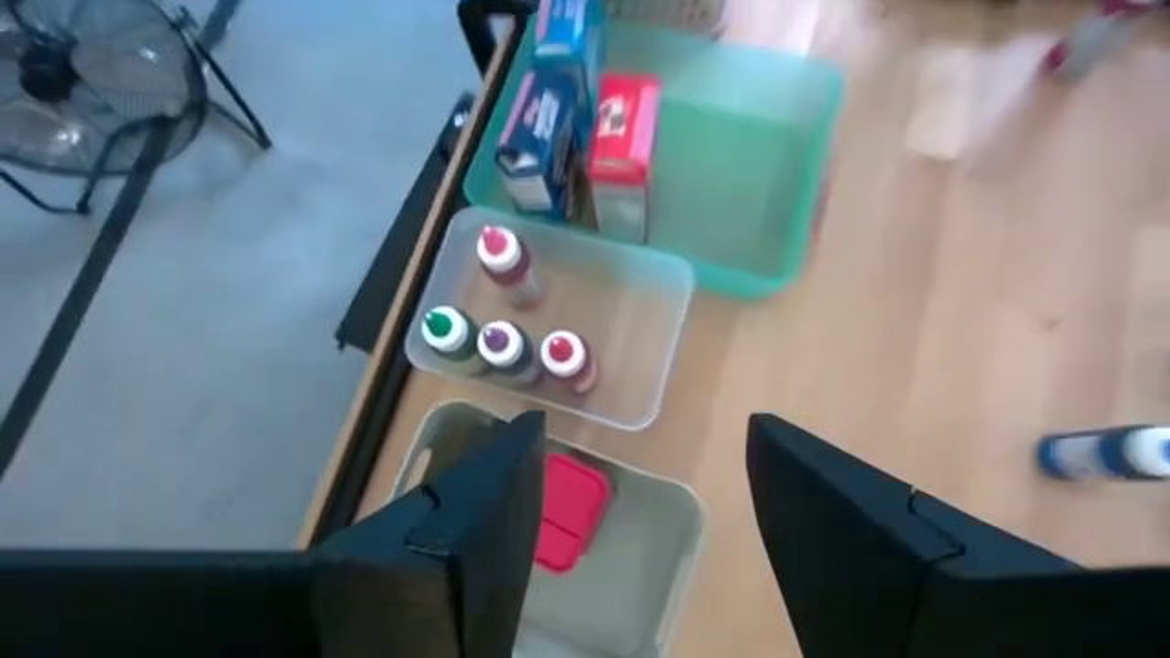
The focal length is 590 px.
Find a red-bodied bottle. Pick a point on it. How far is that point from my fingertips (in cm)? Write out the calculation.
Where the fingertips would meet: at (645, 438), depth ≈ 11.0 cm
Red-bodied bottle: at (501, 249), depth ≈ 39.8 cm
Forward = object depth - fingertip depth = 39.8 - 11.0 = 28.8 cm
Right of the fingertips ≈ -6.9 cm
Down from the fingertips ≈ -7.7 cm
Total distance = sqrt(forward^2 + right^2 + down^2) = sqrt(28.8^2 + (-6.9)^2 + (-7.7)^2) = 30.6 cm
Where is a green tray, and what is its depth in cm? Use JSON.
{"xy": [750, 112], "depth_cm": 51.6}
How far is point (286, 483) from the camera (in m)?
1.308
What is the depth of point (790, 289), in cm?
47.5
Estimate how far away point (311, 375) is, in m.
1.367
